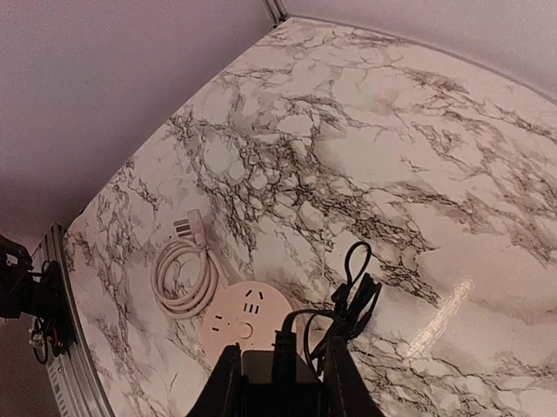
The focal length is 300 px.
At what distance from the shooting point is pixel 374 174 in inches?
12.75

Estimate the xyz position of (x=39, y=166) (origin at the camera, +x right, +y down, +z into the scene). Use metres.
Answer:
(-0.474, -0.082, 0.484)

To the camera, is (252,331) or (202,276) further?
(202,276)

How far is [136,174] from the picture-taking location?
0.510 m

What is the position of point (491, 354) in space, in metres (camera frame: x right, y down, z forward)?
(0.191, 0.129, 0.191)

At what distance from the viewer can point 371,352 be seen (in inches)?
9.43

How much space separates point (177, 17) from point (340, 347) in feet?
2.134

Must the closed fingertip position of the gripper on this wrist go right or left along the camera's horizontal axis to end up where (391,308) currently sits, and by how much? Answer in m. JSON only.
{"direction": "right", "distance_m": 0.109}

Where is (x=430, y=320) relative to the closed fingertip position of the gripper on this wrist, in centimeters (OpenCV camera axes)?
(14.1, 5.0, 13.7)

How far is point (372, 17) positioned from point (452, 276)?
462 millimetres

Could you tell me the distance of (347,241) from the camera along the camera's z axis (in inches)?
11.83

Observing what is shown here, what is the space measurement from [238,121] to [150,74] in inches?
10.16

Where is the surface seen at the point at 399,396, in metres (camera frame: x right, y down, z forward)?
(0.111, 0.165, 0.209)

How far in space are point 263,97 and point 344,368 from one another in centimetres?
45.2

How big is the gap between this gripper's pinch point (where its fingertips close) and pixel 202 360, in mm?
246

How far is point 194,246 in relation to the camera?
1.160ft

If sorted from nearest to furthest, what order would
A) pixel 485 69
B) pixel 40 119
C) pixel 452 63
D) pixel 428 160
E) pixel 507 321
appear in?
pixel 507 321
pixel 428 160
pixel 485 69
pixel 452 63
pixel 40 119

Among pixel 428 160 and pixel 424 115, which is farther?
pixel 424 115

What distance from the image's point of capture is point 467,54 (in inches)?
13.94

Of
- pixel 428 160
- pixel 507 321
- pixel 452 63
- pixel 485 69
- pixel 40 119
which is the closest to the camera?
pixel 507 321

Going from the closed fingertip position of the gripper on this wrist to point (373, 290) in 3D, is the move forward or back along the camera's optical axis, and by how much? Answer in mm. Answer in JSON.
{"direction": "forward", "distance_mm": 170}

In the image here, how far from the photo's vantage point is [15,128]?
1.354 ft

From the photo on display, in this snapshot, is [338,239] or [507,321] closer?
[507,321]

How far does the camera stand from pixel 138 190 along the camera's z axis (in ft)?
1.583

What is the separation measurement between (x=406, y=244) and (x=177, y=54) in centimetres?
57.0

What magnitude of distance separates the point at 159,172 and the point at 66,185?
265 millimetres

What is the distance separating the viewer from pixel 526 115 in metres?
0.271
